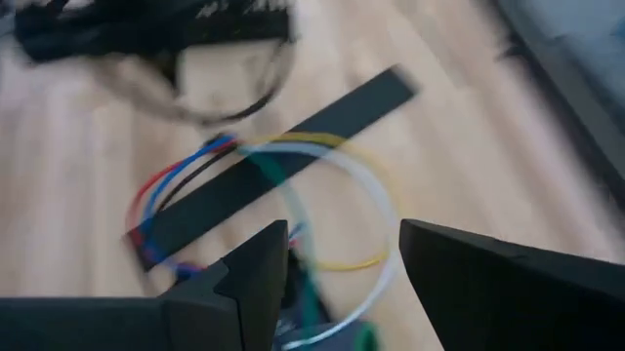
(1) Estimate the distance between the camera and the black strip at 239,185.
Options: 374 millimeters | 118 millimeters | 210 millimeters | 665 millimeters
Solution: 374 millimeters
(2) Is the black strip at 239,185 found on the right side of the jaws from the camera's view?
Options: Yes | No
Solution: No
